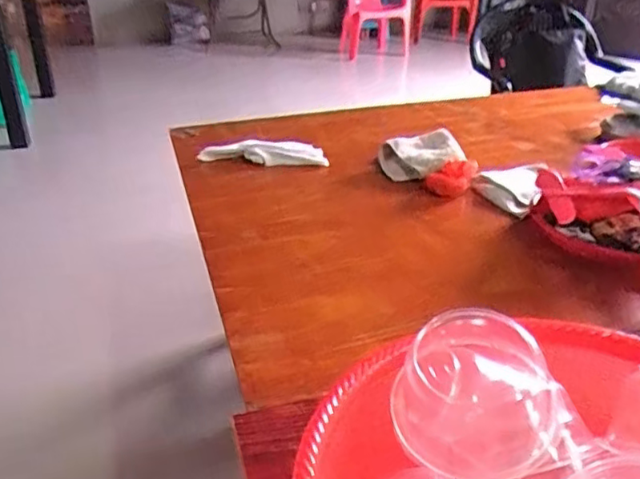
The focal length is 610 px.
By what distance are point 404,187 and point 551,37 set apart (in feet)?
4.253

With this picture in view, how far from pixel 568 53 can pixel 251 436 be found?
190.7 cm

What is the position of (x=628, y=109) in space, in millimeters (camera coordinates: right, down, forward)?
(640, -270, 1304)

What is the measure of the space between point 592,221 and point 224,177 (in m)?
0.621

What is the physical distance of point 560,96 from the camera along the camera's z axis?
1.582 meters

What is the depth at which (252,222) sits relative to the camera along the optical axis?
0.961m

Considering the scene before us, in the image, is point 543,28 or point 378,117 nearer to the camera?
point 378,117

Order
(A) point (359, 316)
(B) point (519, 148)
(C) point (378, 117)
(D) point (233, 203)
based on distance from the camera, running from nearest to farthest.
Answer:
1. (A) point (359, 316)
2. (D) point (233, 203)
3. (B) point (519, 148)
4. (C) point (378, 117)

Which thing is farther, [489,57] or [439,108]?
[489,57]

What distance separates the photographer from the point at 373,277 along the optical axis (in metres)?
0.827

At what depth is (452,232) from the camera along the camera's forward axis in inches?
37.37

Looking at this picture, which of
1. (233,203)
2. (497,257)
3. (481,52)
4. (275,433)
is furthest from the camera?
(481,52)

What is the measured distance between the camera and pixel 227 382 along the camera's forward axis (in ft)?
4.474

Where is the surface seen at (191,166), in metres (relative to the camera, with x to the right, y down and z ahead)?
(-0.240, -0.136, 1.128)

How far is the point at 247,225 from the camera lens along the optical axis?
0.949m

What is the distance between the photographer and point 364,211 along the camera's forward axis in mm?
1001

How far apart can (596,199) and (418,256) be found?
25.1 centimetres

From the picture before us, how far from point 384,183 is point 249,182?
243 millimetres

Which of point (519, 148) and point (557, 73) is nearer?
point (519, 148)

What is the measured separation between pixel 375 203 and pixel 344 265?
22.2 centimetres

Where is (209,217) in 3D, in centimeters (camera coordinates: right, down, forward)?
(-18.1, -3.7, 99.0)

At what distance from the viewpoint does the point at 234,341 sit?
697mm

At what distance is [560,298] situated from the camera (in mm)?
768
